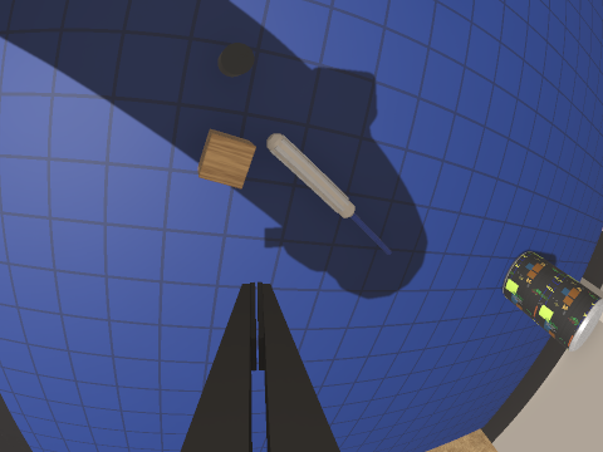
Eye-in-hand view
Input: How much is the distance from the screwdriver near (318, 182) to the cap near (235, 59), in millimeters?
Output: 90
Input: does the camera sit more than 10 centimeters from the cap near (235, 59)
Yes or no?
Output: Yes.
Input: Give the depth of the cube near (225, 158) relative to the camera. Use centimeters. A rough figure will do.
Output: 17
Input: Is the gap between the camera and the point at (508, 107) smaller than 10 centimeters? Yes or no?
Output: No.
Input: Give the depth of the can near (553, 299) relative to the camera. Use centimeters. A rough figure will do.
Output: 27
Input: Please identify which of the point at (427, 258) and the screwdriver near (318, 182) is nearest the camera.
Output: screwdriver near (318, 182)
